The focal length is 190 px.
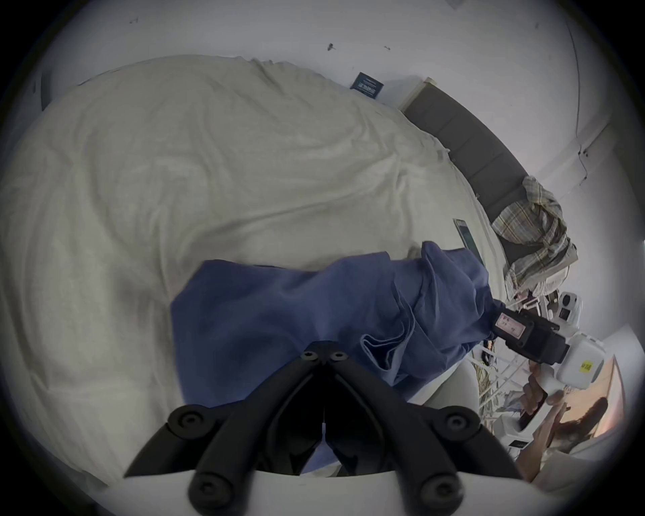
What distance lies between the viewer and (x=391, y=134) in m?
0.48

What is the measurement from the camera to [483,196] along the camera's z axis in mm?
580

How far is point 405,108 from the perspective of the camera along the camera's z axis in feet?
2.81

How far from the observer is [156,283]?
0.11 meters

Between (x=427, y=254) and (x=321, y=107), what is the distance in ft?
1.33

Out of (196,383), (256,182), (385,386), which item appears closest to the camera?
(385,386)

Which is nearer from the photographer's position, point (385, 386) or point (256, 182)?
point (385, 386)

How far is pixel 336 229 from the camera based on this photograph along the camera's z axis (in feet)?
0.72

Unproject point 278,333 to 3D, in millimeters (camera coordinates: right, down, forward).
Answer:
(-34, 57, 138)

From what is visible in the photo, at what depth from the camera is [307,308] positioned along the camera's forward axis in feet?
0.49

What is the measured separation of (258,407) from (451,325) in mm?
232

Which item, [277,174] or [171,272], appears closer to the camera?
[171,272]

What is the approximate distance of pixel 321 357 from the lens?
8.9 cm

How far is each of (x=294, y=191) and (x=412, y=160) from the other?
0.41m

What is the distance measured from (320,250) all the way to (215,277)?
106mm

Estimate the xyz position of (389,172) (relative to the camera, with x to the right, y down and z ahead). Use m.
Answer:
(0.132, -0.170, 0.339)

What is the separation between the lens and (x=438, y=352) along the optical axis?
16.9cm

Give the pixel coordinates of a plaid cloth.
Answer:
[534, 238]
